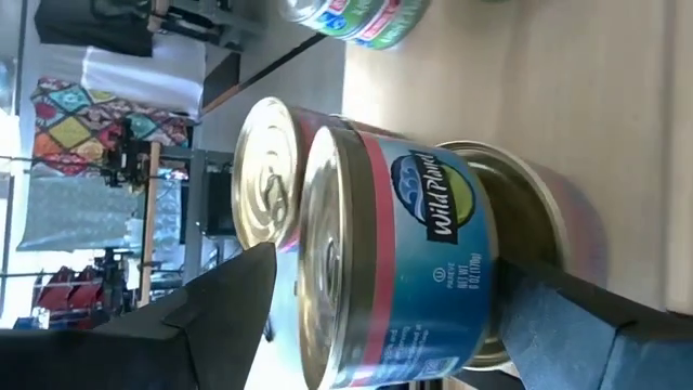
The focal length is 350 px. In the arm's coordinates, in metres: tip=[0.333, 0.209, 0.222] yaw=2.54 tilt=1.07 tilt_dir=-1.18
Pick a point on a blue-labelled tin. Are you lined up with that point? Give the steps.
Blue-labelled tin: at (422, 260)
Going straight down, the gripper lands at: (527, 257)
Error right in the picture ≈ 0.022 m (measured parallel to the ground, though from here the point appears left of the landing spot)
Error up in the picture ≈ -0.001 m
Picture right, in the arm's axes = (cos(yaw), sin(yaw)) = (cos(2.54), sin(2.54)) = (-0.824, 0.566)
Picture up, in the arm's axes = (-sin(yaw), cos(yaw)) = (-0.566, -0.824)
Move = error right · picture right + error up · picture up = 0.022 · (-0.824, 0.566) + (-0.001) · (-0.566, -0.824) = (-0.018, 0.013) m
New position = tip + move = (0.333, 0.209) + (-0.018, 0.013) = (0.315, 0.222) m
Distance to move = √((-0.018)² + 0.013²) = 0.022 m
Lined up (within 0.02 m)? 0.022 ≥ 0.02, so no
